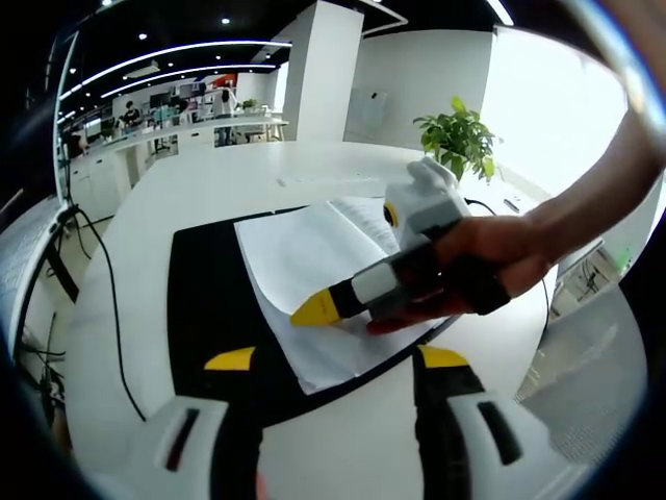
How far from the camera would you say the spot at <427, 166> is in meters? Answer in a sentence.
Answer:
The depth is 0.177 meters.
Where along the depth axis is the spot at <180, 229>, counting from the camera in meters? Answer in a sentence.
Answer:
That's 0.310 meters.
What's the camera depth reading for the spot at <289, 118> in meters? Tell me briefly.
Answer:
Estimated at 2.557 meters.
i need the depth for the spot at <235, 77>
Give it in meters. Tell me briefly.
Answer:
Maybe 4.748 meters.
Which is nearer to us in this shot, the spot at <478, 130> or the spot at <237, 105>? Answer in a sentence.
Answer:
That would be the spot at <478, 130>.
